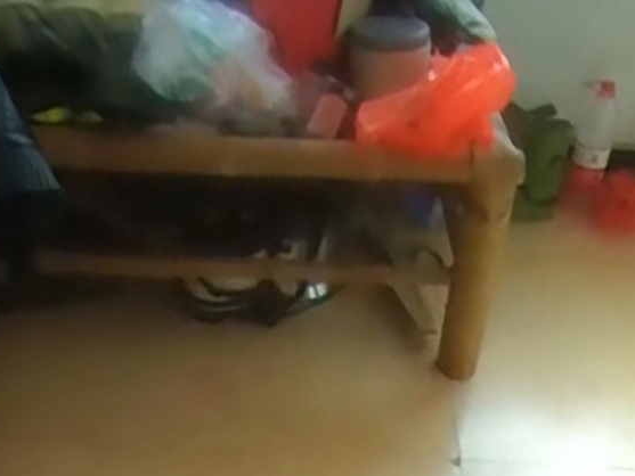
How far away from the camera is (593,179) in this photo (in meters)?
1.83

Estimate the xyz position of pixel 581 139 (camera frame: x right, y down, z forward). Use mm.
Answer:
(595, -222, 1847)

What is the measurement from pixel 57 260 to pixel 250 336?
39.7cm

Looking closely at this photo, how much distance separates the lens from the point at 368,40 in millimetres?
1332

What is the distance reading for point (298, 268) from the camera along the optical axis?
1.45 meters

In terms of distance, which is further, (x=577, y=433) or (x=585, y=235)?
(x=585, y=235)

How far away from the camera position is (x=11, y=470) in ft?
4.08

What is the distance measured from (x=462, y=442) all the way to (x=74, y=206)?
740 millimetres

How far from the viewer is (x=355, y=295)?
4.865ft

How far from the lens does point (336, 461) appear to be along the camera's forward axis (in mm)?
1354

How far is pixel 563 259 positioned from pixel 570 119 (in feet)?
1.10

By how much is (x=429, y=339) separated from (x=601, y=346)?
368 millimetres

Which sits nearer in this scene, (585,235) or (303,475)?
(303,475)

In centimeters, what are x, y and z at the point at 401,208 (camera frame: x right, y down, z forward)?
(18.0, -6.2, 175.6)

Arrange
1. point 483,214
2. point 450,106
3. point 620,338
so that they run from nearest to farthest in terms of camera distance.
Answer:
point 450,106
point 483,214
point 620,338

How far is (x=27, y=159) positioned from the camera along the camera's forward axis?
871 millimetres

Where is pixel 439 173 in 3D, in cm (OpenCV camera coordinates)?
(18.0, -9.5, 121.6)

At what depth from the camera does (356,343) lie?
147.0 cm

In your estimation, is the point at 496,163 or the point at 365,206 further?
the point at 365,206

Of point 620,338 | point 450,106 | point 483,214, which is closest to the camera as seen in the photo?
point 450,106

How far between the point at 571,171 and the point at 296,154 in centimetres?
91.3

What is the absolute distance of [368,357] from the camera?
1465 mm

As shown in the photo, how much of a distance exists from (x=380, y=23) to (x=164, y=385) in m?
0.69
